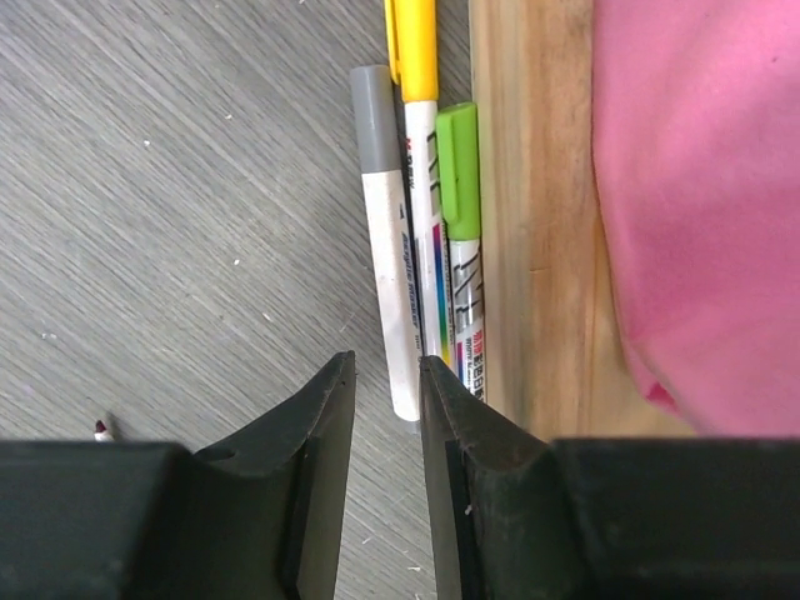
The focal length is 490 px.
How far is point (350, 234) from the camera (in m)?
0.165
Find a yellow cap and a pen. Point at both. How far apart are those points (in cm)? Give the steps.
Yellow cap: pixel (420, 49), depth ~ 14.0 cm
Pen: pixel (370, 81), depth ~ 14.2 cm
Difference across the image ~ 1.7 cm
Depth difference = 14.2 - 14.0 = 0.2 cm
Distance = sqrt(difference across the image**2 + depth difference**2) = sqrt(1.7**2 + 0.2**2) = 1.7 cm
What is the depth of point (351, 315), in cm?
17.4
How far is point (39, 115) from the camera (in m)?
0.149
